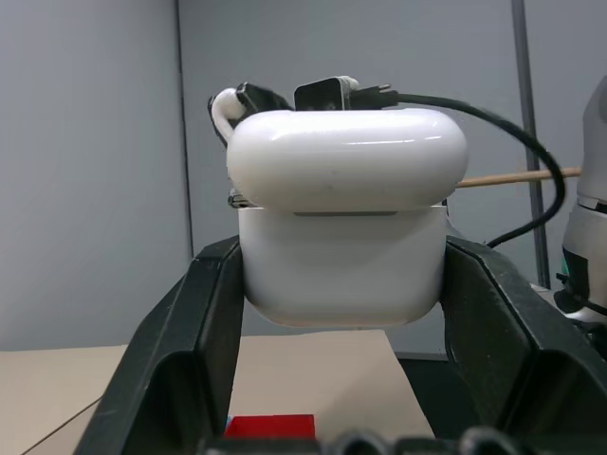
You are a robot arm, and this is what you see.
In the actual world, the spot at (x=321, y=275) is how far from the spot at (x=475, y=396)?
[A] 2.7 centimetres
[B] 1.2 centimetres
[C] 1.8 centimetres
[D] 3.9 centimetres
D
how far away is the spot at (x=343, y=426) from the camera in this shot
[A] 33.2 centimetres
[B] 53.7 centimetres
A
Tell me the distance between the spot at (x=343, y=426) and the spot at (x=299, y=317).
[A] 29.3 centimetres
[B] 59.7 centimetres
A
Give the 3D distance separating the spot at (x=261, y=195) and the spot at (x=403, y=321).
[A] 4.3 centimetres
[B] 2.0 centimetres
A
